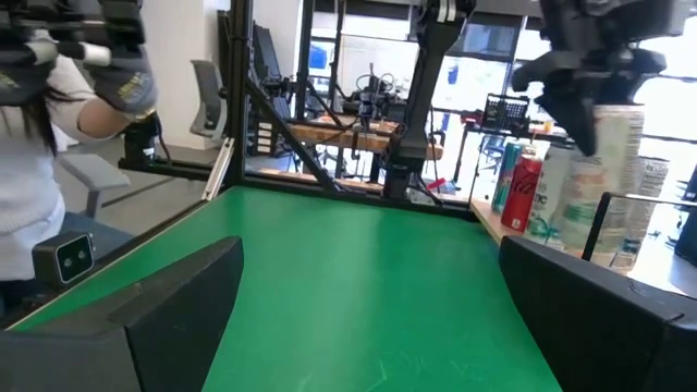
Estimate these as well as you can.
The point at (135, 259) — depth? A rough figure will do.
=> 49 centimetres
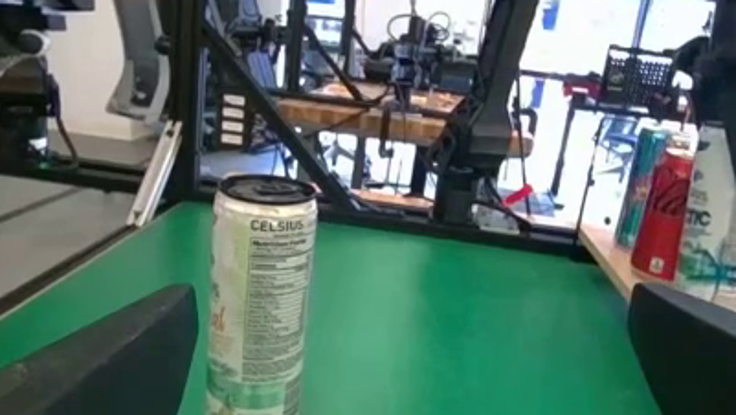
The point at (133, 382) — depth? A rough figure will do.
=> 8 centimetres
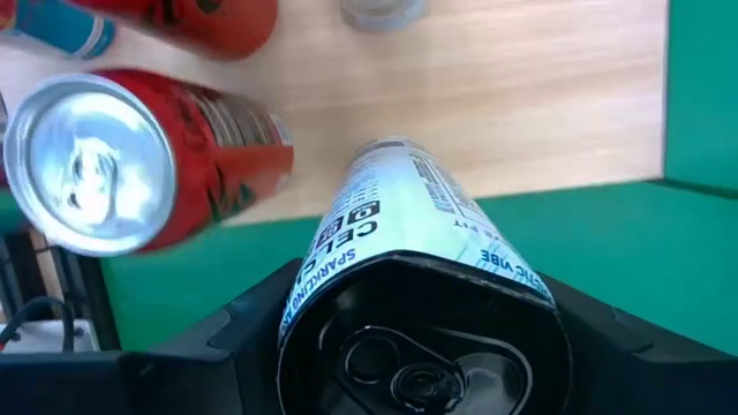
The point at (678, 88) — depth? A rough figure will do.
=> 21 centimetres
